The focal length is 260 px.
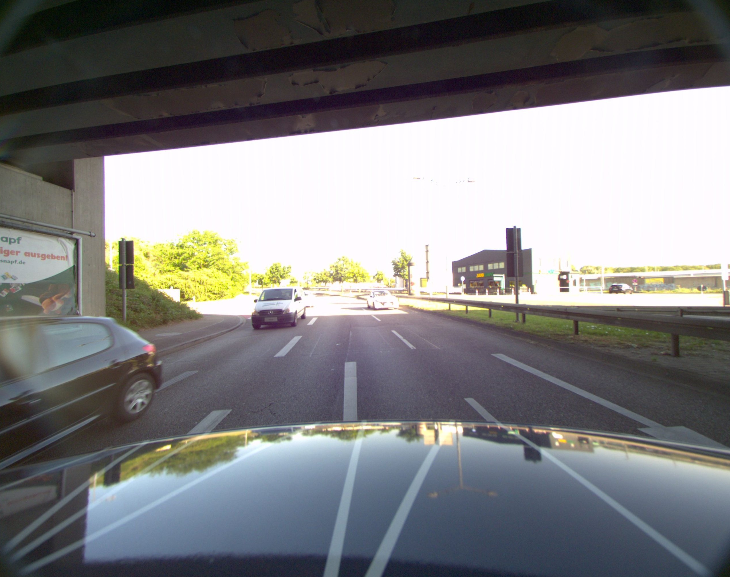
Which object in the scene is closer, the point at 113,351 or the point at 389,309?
the point at 113,351

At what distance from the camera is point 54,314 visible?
22.8 ft

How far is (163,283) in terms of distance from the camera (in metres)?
41.0

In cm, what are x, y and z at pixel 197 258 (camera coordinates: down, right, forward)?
(-584, -3233, 5050)

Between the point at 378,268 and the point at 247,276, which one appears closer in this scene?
the point at 247,276

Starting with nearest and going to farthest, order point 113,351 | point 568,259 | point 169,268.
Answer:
point 113,351
point 568,259
point 169,268

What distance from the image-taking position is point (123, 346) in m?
3.38

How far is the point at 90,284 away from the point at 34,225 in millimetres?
1971

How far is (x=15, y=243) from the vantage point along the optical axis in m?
6.25

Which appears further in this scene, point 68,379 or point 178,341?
point 178,341

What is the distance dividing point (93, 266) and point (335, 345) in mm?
7911

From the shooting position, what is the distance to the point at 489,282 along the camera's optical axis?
48908mm

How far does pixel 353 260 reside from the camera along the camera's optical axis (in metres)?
52.1

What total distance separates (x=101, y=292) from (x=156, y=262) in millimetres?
53301

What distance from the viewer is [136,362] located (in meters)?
3.44

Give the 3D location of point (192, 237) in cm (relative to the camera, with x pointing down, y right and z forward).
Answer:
(-1025, -3434, 5207)

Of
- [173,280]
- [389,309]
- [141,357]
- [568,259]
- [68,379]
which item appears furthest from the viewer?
[568,259]

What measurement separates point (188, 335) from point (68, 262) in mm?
3881

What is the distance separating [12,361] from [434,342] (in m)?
7.66

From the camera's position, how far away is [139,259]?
43969mm

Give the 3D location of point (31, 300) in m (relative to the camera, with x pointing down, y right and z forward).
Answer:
(0.31, -8.32, 6.51)

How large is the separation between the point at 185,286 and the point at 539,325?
46.9 metres

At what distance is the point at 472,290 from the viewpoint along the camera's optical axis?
2024 inches
